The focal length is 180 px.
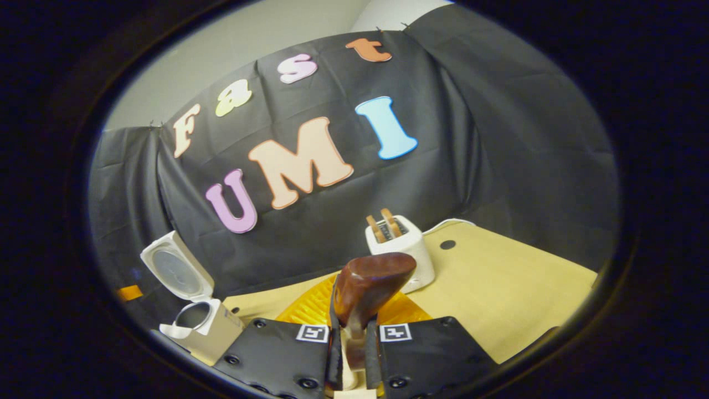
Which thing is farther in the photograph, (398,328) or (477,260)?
(477,260)

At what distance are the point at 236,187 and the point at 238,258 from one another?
0.384 m

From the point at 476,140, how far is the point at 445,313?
83.5 centimetres

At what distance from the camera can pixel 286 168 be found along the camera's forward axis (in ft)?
2.177

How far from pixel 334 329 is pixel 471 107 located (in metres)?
1.022

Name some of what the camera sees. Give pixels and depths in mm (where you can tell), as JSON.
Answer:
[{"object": "toaster", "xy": [403, 246], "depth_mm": 349}, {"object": "wooden table", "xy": [498, 293]}, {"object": "dark brown wooden spoon", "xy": [370, 285], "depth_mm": 61}, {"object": "rice cooker", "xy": [193, 315]}]

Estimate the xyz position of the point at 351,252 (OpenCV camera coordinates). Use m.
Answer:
(-0.018, 0.240, 0.734)

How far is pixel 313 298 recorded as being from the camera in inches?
3.68

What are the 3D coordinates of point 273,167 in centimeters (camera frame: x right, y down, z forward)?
(-33.5, -16.5, 65.8)

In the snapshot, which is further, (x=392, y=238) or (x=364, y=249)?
(x=364, y=249)

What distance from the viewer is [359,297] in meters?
0.064

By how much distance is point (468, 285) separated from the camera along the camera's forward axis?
1.032 feet

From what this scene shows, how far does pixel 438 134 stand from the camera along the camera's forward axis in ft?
2.168

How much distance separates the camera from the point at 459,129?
26.02 inches

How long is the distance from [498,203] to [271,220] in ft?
3.645

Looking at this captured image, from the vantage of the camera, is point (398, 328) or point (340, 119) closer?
point (398, 328)

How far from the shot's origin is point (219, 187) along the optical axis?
0.637 m

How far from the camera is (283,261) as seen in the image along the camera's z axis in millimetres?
720
